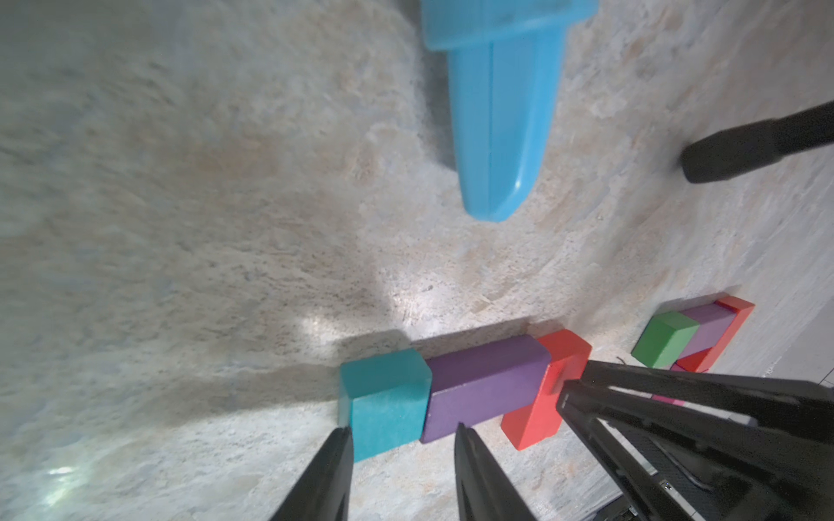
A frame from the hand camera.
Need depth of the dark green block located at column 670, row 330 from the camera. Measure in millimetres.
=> around 178 millimetres
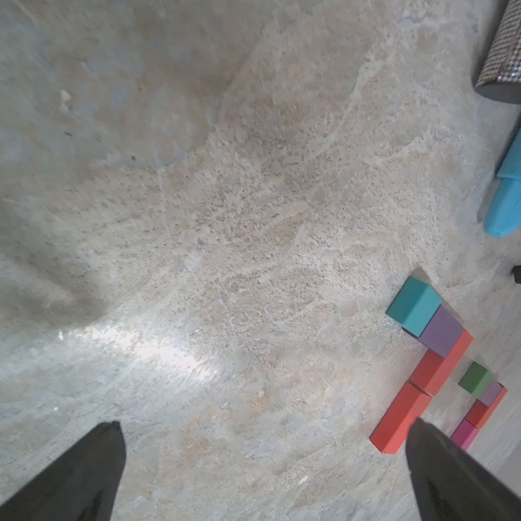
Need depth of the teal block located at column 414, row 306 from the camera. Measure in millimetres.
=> around 199 millimetres
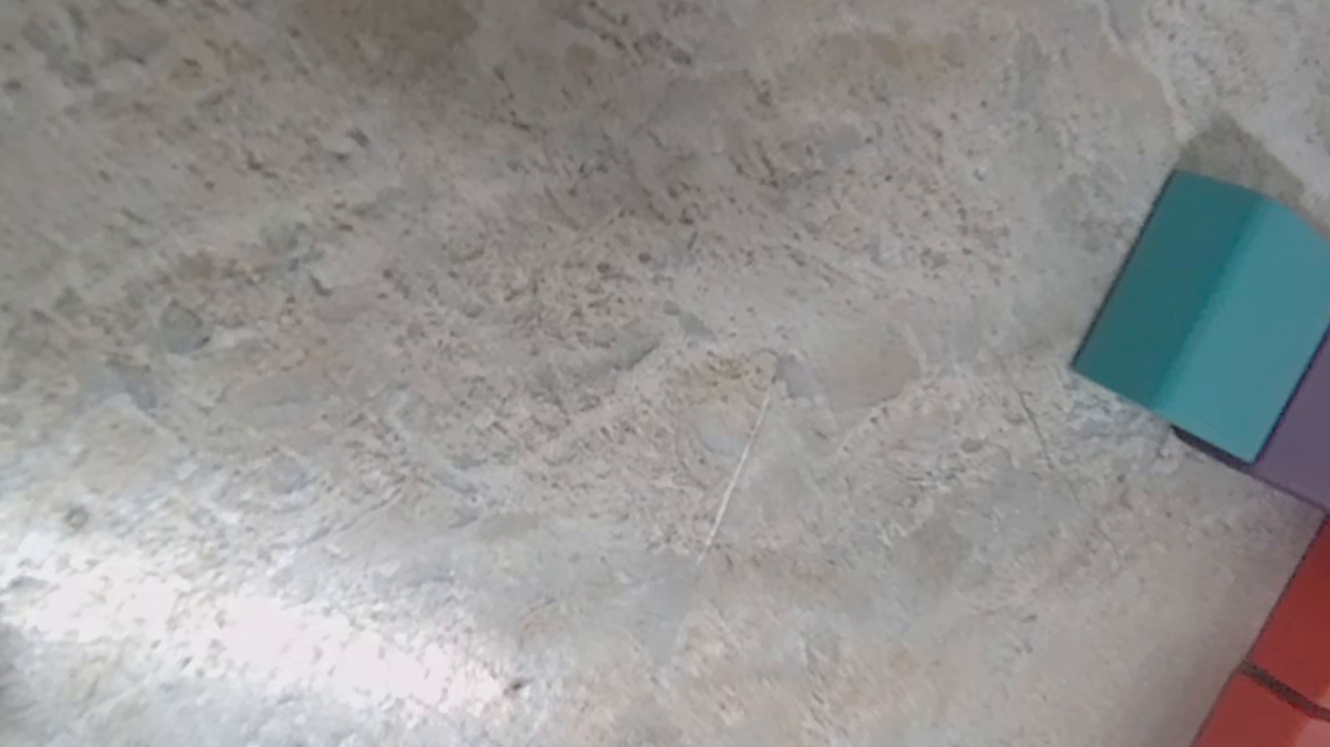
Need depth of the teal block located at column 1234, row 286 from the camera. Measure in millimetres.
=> around 154 millimetres
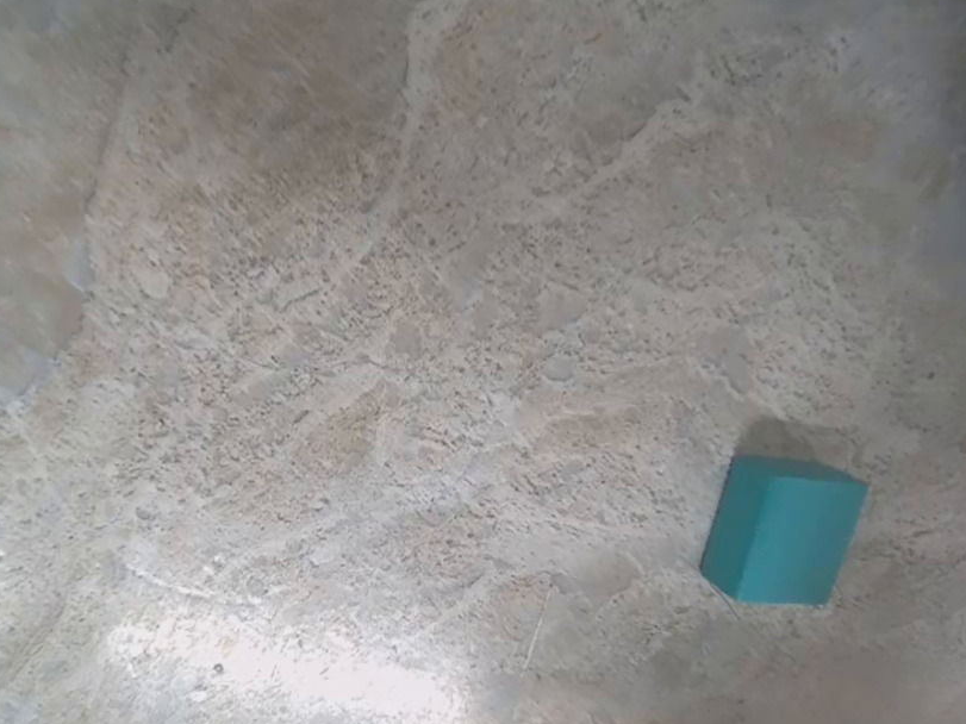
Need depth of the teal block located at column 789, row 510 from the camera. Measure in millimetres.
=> around 183 millimetres
